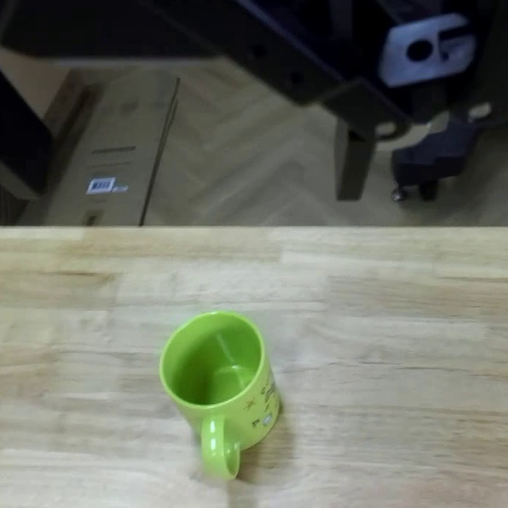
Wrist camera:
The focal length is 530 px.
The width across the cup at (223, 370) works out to 7.5 cm.
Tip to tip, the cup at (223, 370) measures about 12.1 cm.
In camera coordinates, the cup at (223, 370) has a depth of 50.6 cm.
